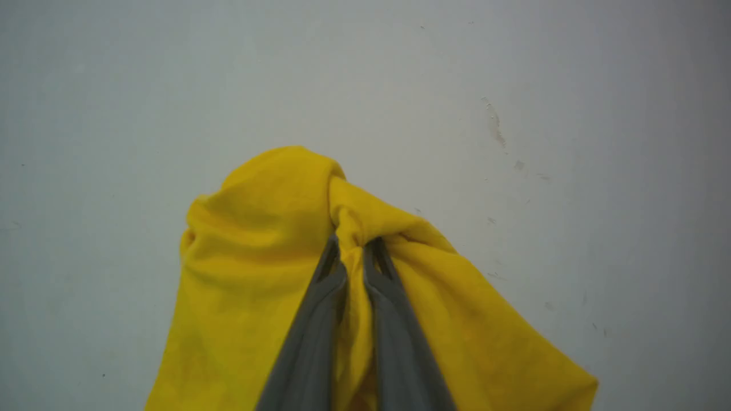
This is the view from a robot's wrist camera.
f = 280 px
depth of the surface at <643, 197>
0.448 metres.

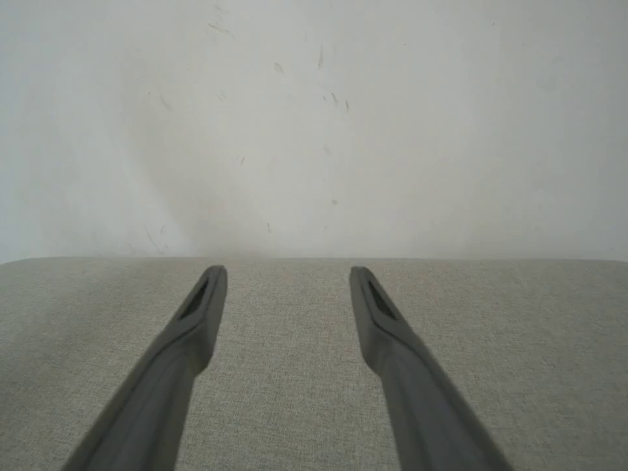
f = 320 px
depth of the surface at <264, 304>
0.348 metres.

